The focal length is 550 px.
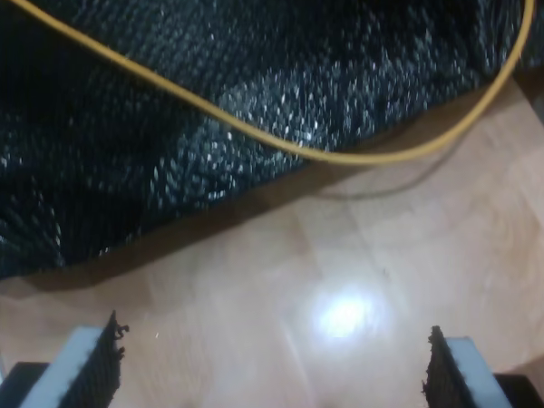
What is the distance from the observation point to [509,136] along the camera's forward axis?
1.383 feet

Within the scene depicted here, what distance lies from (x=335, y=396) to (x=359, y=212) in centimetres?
13.2

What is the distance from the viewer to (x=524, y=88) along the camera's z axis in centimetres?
42.9

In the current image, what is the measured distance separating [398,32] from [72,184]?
25.1cm

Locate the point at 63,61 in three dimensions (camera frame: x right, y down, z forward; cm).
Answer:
(-14.8, -10.2, 39.8)

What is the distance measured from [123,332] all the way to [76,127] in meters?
0.150

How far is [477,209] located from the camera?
16.09 inches

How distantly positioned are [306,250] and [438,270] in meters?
0.097

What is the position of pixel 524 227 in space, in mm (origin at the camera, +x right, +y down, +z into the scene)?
(184, 17, 404)

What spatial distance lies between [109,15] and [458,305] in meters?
0.329

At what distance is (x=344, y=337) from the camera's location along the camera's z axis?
39.4 centimetres

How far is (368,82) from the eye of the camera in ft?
1.278

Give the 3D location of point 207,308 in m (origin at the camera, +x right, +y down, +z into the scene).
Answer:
(-0.048, 0.077, 0.406)

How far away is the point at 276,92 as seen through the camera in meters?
0.390

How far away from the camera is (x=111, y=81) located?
0.392 metres

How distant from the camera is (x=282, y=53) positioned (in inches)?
15.65

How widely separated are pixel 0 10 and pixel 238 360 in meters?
0.309

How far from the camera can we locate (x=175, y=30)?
0.410 meters
